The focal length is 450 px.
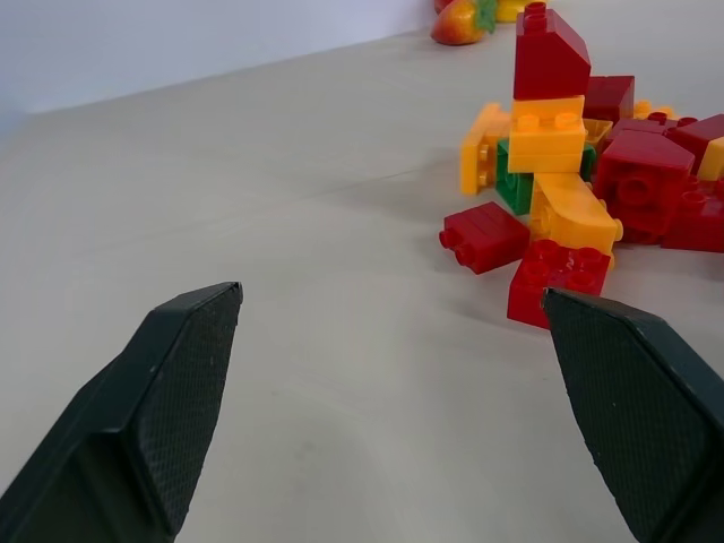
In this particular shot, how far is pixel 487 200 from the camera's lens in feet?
0.835

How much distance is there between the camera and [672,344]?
2.68 inches

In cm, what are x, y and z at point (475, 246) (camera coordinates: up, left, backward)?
(1.2, -5.1, -20.1)

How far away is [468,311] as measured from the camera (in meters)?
0.186

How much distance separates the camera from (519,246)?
0.205m

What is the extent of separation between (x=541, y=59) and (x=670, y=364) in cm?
17.6

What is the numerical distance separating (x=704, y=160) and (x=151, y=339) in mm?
242

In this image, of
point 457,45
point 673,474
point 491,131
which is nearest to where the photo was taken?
point 673,474

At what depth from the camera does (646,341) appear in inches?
2.71

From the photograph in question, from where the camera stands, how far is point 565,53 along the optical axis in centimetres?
19.3

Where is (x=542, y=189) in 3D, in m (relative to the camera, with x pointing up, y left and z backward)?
(0.039, -0.083, -0.204)

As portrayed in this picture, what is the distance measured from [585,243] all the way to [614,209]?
0.032 m

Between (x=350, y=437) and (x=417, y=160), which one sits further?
(x=417, y=160)

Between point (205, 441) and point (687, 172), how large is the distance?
0.651 feet

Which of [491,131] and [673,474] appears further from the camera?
[491,131]

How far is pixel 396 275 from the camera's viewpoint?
214 mm

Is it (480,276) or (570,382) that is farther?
(480,276)

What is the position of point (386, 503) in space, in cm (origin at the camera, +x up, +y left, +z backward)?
(-6.5, -0.7, -12.5)

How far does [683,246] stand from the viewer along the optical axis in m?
0.196

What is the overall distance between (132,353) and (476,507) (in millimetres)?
96

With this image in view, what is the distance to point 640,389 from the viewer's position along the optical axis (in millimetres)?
68

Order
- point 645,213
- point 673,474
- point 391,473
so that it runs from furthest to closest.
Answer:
1. point 645,213
2. point 391,473
3. point 673,474

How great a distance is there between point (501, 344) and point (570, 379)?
0.080m
